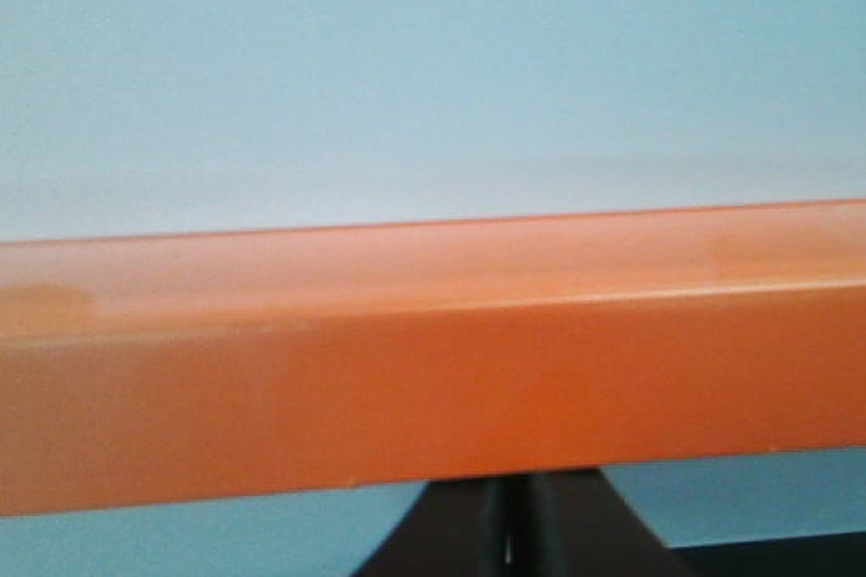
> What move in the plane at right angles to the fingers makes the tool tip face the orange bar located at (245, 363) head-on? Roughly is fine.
Left by 3cm, up by 3cm
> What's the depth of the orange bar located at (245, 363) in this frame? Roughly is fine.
9cm
